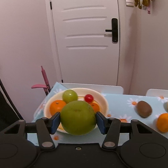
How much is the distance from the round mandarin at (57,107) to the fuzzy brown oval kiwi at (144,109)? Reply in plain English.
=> About 10.6 inches.
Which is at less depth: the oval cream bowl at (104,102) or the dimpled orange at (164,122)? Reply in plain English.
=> The dimpled orange is the nearer one.
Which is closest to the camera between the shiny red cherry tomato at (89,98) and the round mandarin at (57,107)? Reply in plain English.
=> The round mandarin, it seems.
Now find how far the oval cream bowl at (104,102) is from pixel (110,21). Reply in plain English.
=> Best guess: 39.5 inches.
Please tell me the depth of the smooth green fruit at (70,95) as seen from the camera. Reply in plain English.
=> The camera is 13.2 inches from the smooth green fruit at (70,95).
